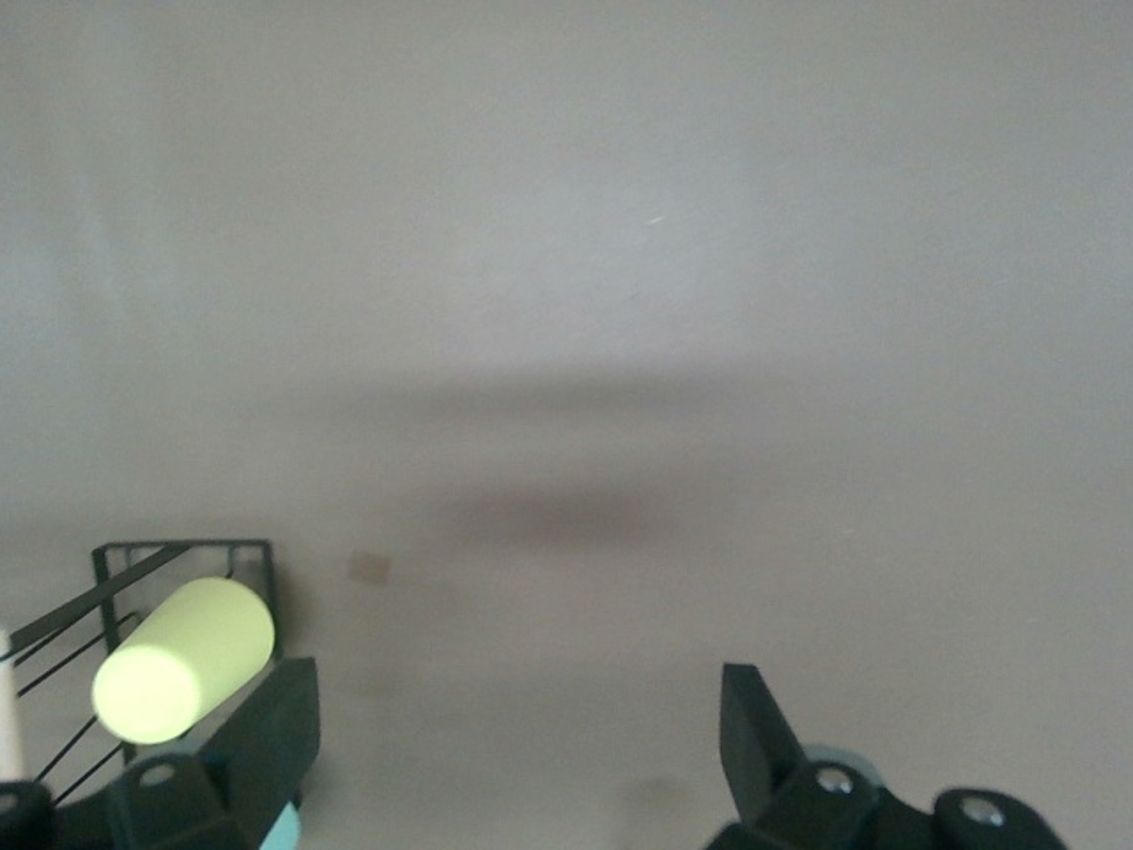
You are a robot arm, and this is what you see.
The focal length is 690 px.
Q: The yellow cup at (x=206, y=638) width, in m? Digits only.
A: 0.062
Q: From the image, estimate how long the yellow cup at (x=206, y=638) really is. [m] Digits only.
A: 0.108
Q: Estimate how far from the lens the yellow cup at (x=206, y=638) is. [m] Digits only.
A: 0.387
